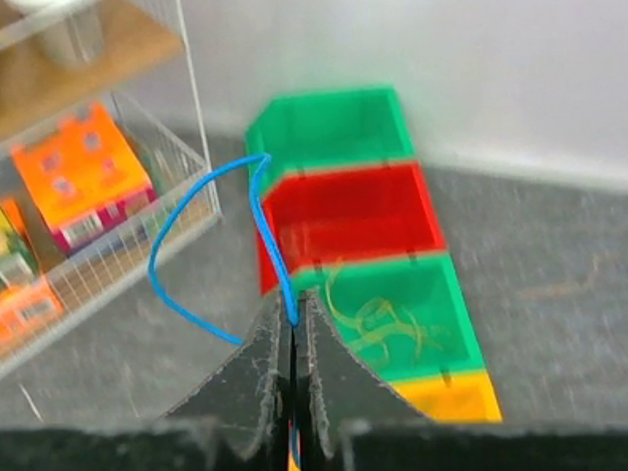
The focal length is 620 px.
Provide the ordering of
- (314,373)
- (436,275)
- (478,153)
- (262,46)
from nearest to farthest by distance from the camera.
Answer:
(314,373)
(436,275)
(262,46)
(478,153)

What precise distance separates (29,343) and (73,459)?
644 mm

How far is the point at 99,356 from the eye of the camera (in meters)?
0.607

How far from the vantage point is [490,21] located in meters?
0.635

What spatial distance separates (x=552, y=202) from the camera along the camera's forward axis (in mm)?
723

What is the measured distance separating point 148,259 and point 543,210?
449 millimetres

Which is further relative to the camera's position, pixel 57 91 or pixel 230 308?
pixel 230 308

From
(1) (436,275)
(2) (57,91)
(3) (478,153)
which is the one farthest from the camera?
(3) (478,153)

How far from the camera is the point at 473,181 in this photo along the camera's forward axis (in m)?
0.742

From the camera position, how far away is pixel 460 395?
0.509m

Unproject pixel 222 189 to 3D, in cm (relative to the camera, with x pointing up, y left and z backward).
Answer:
(5.5, 10.9, -73.7)

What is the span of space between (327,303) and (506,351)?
0.182 metres

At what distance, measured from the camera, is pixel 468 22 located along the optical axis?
0.641 meters

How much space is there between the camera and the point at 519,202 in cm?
72.3

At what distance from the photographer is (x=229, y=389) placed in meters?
0.090

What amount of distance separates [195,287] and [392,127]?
0.279 m

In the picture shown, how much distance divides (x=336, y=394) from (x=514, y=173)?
0.709m

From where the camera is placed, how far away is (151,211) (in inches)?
24.19

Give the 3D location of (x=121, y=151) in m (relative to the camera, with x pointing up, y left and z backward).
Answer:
(0.083, 0.191, -0.609)

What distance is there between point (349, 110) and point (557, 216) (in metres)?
0.268

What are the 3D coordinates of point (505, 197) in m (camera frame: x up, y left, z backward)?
(0.044, -0.222, -0.727)

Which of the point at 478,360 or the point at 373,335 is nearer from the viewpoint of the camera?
the point at 478,360
